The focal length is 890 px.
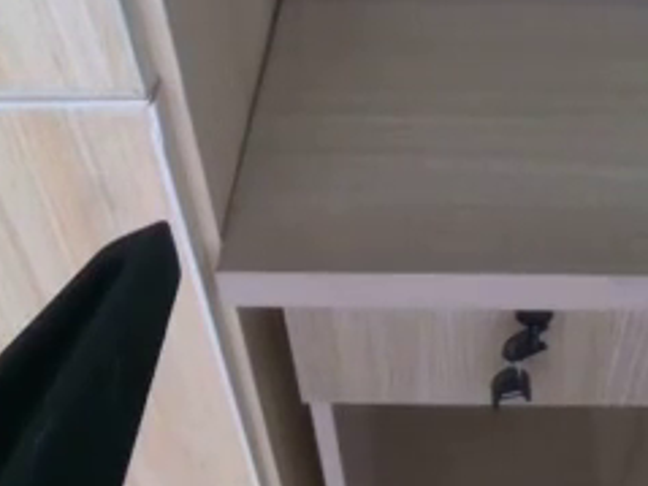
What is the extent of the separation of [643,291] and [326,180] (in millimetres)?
196

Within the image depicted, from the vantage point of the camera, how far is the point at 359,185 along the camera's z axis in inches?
21.16

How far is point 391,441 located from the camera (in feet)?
3.25

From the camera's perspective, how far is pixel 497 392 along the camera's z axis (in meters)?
0.56

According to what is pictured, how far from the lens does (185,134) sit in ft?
1.48

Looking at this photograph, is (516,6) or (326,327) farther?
(516,6)

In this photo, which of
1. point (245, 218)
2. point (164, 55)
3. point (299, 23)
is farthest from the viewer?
point (299, 23)

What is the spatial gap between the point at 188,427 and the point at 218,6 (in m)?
0.26

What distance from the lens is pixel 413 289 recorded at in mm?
498

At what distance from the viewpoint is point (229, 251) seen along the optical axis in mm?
501

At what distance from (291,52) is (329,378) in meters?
0.22

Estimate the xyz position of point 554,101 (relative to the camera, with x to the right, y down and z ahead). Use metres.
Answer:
(0.150, -0.090, 0.578)

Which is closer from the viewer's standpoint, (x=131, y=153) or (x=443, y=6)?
(x=131, y=153)

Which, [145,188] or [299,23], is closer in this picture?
[145,188]

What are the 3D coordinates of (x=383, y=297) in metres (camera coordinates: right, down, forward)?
(0.034, 0.032, 0.501)

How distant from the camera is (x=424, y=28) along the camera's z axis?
63.8 cm

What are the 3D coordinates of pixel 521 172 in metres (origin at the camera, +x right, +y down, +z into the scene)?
(0.120, -0.041, 0.538)

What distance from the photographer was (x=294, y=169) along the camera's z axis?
54.7 cm

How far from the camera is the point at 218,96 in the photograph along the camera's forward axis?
19.43 inches

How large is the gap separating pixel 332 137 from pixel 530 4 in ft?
0.66

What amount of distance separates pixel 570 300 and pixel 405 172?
126 mm

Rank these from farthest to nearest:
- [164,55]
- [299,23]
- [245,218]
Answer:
[299,23], [245,218], [164,55]

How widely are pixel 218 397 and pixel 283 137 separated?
0.17m
